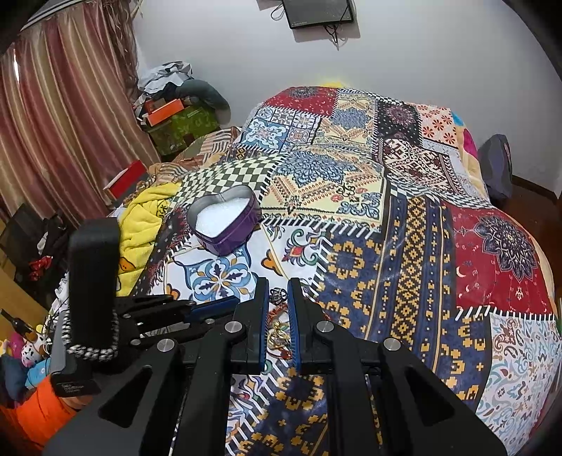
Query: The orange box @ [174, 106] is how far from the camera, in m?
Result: Looks like 1.259 meters.
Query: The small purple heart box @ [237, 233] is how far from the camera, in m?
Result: Looks like 0.263 meters.
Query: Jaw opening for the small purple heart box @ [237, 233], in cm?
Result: roughly 9.2 centimeters
